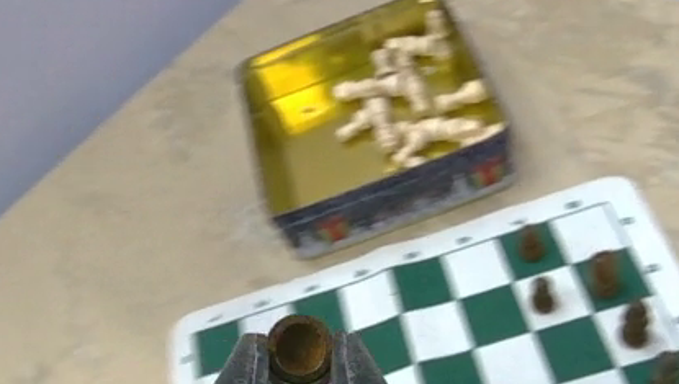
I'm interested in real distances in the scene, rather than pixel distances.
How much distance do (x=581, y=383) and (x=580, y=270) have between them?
75mm

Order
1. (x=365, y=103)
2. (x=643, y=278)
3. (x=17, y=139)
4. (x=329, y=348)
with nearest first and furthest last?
(x=329, y=348)
(x=643, y=278)
(x=365, y=103)
(x=17, y=139)

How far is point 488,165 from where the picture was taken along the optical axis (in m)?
0.480

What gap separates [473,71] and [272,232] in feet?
0.623

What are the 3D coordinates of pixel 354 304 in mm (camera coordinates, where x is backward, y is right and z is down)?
(-478, 10, 77)

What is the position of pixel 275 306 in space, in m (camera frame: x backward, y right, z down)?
(-0.496, -0.045, 0.081)

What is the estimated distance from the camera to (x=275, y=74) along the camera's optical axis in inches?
23.15

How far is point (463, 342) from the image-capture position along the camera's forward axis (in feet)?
1.442

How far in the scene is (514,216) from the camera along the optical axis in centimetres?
48.5

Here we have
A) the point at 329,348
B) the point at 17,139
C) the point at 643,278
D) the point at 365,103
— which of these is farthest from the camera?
the point at 17,139

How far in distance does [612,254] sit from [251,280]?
0.805ft

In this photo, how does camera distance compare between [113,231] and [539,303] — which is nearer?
[539,303]

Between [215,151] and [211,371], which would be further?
[215,151]

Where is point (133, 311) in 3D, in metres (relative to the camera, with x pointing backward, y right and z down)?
(-0.530, -0.158, 0.091)

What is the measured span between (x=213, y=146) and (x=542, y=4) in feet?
0.967

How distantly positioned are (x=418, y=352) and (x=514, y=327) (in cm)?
6.1

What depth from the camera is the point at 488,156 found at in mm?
473

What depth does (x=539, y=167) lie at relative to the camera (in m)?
0.506

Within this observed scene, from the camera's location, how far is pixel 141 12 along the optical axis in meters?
0.692

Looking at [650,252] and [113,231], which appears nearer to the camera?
[650,252]

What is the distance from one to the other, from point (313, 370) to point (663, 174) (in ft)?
1.350

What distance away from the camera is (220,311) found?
507 mm

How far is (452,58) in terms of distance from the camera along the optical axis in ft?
1.907
